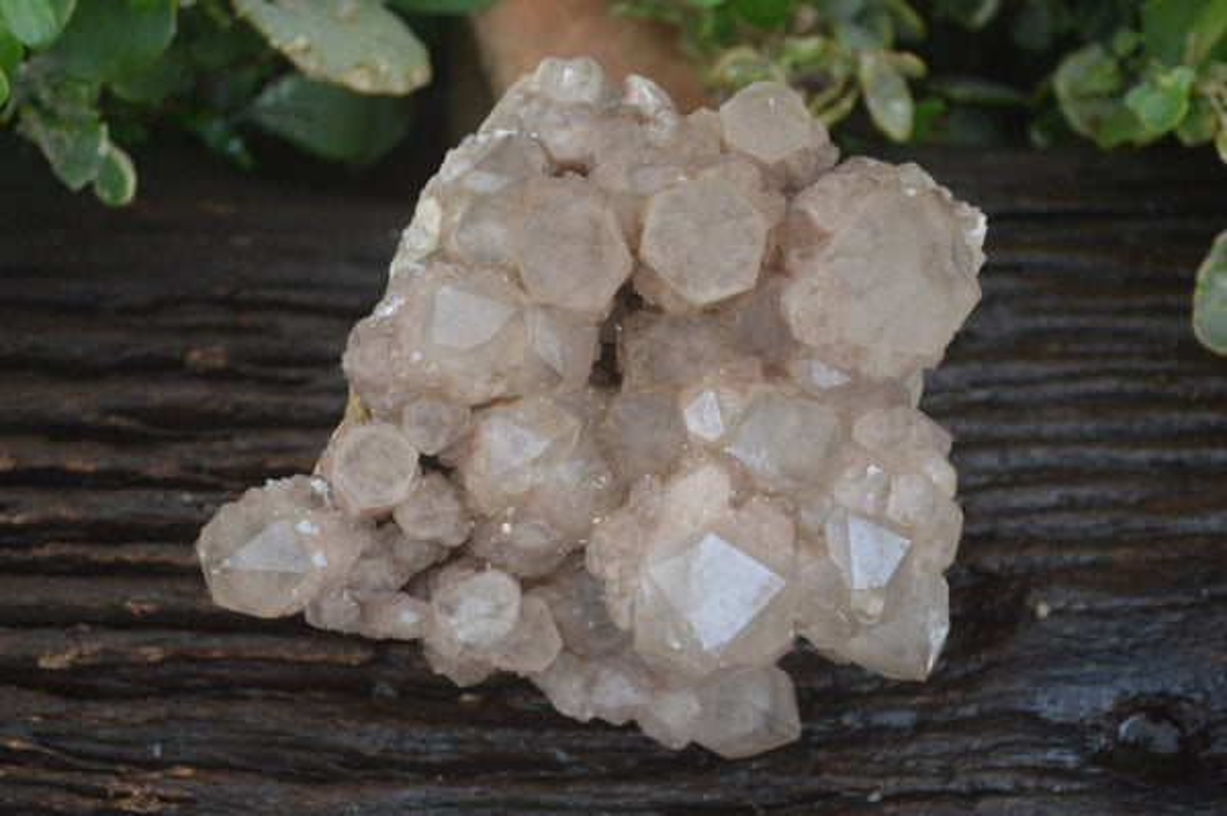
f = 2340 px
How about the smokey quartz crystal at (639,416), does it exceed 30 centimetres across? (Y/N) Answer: N
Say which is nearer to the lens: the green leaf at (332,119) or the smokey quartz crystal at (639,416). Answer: the smokey quartz crystal
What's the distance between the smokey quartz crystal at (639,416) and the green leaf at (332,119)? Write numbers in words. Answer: seventeen centimetres
